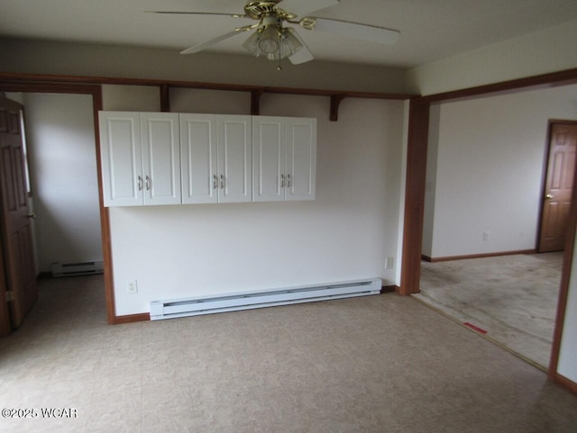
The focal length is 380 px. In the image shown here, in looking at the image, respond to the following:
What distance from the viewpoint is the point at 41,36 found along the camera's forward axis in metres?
2.97

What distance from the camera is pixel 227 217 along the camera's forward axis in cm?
372

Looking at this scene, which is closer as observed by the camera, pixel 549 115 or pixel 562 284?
pixel 562 284

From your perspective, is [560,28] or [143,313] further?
[143,313]

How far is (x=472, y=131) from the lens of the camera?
18.2 feet

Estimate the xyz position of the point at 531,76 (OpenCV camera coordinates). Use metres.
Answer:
(1.77, -1.02, 2.80)

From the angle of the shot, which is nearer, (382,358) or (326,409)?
(326,409)

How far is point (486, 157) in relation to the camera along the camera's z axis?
5.68 metres

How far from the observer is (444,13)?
2.45 m

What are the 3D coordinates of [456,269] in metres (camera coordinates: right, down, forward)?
(2.31, 0.73, 5.28)

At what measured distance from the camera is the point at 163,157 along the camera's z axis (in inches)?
125

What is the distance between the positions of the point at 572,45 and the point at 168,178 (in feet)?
10.0

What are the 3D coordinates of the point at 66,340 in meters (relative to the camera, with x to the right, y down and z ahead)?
(-1.86, 1.04, 3.21)

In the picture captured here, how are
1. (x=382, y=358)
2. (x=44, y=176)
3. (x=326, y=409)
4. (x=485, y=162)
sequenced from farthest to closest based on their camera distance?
1. (x=485, y=162)
2. (x=44, y=176)
3. (x=382, y=358)
4. (x=326, y=409)

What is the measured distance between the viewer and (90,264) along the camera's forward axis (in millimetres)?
4914

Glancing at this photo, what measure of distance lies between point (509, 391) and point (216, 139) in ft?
9.44

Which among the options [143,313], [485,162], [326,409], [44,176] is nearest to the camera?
[326,409]

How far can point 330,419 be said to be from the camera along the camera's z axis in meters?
2.29

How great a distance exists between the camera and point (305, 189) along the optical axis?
3600 millimetres

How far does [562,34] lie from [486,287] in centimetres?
292

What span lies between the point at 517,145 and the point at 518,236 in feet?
4.68

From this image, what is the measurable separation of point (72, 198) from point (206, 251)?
2.31 metres

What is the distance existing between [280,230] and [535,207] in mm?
4556
